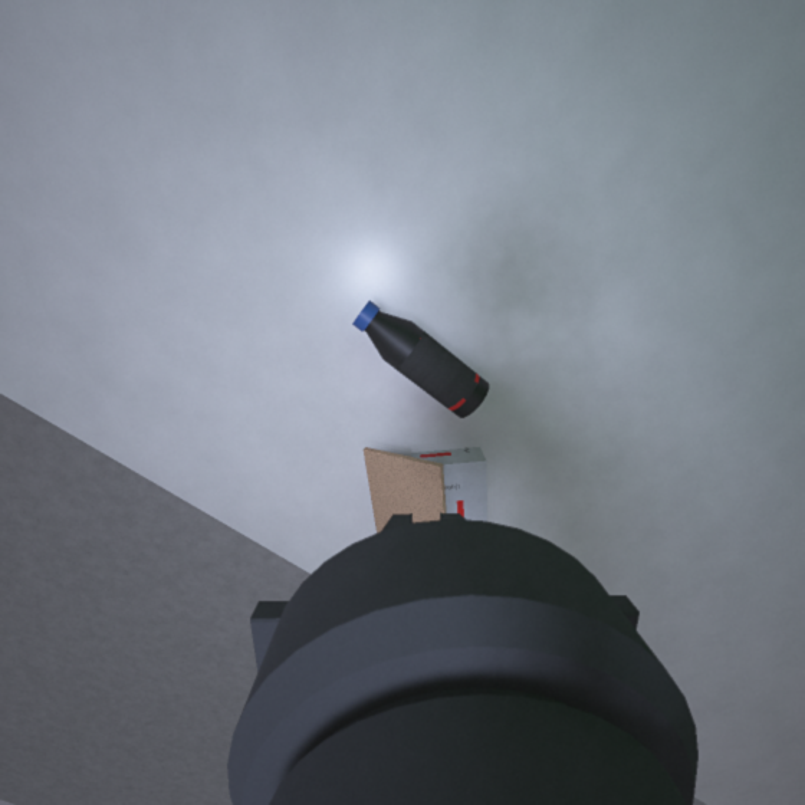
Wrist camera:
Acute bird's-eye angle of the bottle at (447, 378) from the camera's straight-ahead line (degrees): 52°
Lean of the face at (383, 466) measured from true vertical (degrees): 58°
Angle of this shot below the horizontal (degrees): 69°
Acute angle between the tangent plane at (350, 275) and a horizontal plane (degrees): 0°
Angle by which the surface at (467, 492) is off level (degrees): 0°
